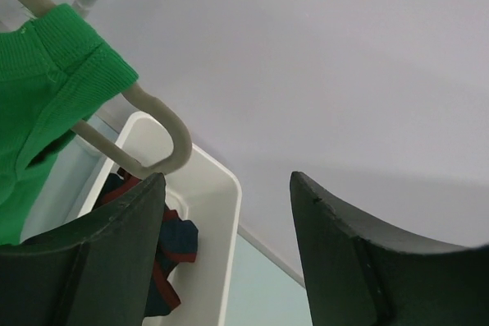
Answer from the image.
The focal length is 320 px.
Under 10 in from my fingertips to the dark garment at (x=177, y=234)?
No
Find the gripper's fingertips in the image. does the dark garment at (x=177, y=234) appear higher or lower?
Lower
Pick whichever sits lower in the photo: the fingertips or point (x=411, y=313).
Point (x=411, y=313)
